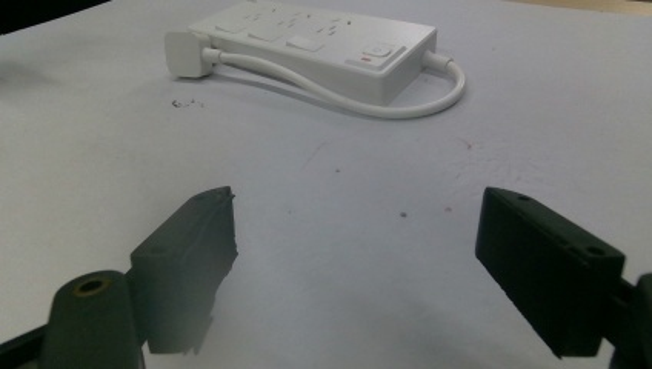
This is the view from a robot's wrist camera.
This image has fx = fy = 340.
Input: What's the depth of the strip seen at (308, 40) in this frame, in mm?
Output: Roughly 257 millimetres
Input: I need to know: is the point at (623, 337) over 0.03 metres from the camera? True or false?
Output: True
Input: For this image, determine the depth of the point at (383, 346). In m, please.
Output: Roughly 0.121 metres
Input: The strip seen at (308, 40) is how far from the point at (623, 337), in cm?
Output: Roughly 25.0 centimetres
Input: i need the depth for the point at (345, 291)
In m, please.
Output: Roughly 0.138 metres
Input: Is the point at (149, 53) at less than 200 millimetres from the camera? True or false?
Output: False
